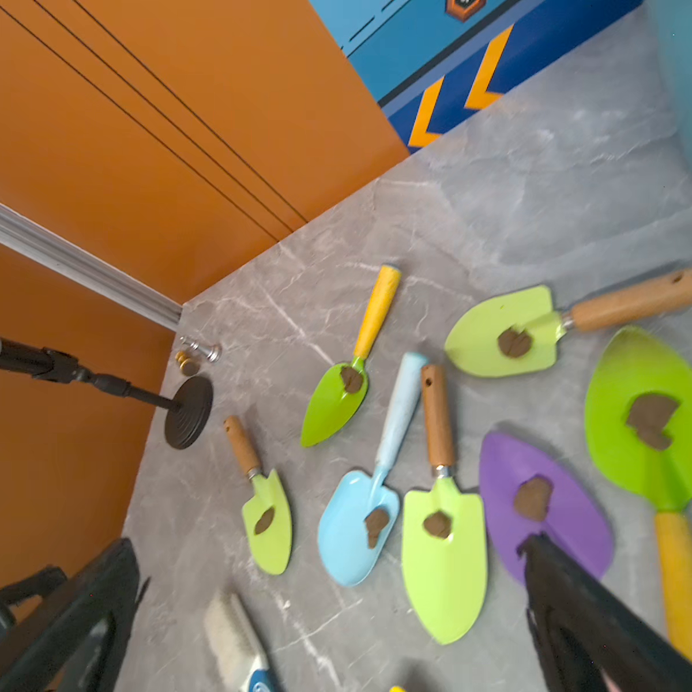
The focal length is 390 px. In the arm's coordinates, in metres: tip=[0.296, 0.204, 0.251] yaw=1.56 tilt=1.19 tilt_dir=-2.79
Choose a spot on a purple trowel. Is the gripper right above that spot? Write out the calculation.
Purple trowel: pixel (529, 486)
Spot straight below the gripper: (581, 595)
Gap right in the image ≈ -0.011 m
Gap up in the image ≈ 0.062 m
Image right, in the arm's axes = (cos(yaw), sin(yaw)) = (cos(1.56), sin(1.56)) = (0.011, 1.000)
Image up, in the arm's axes = (-sin(yaw), cos(yaw)) = (-1.000, 0.011)
Move = gap right × image right + gap up × image up = -0.011 × (0.011, 1.000) + 0.062 × (-1.000, 0.011) = (-0.062, -0.010) m
Goal = tip + move = (0.296, 0.204) + (-0.062, -0.010) = (0.234, 0.194) m
Length of the move = √((-0.062)² + (-0.010)²) = 0.063 m
Lined up (within 0.02 m)? 0.063 ≥ 0.02, so no
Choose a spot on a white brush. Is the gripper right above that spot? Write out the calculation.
White brush: pixel (233, 642)
Spot straight below the gripper: (581, 595)
Gap right in the image ≈ -0.308 m
Gap up in the image ≈ -0.034 m
Image right, in the arm's axes = (cos(yaw), sin(yaw)) = (cos(1.56), sin(1.56)) = (0.011, 1.000)
Image up, in the arm's axes = (-sin(yaw), cos(yaw)) = (-1.000, 0.011)
Move = gap right × image right + gap up × image up = -0.308 × (0.011, 1.000) + (-0.034) × (-1.000, 0.011) = (0.031, -0.308) m
Goal = tip + move = (0.296, 0.204) + (0.031, -0.308) = (0.327, -0.104) m
Length of the move = √(0.031² + (-0.308)²) = 0.310 m
Lined up (within 0.02 m)? 0.310 ≥ 0.02, so no
